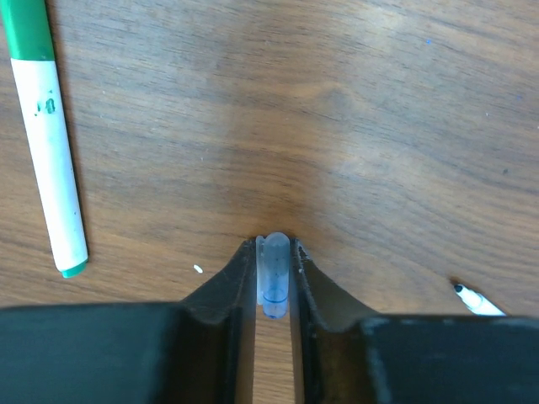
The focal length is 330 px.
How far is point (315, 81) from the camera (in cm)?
11.8
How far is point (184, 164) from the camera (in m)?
0.134
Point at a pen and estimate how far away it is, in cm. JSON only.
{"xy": [23, 16], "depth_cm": 10.3}
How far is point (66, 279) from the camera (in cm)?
16.4
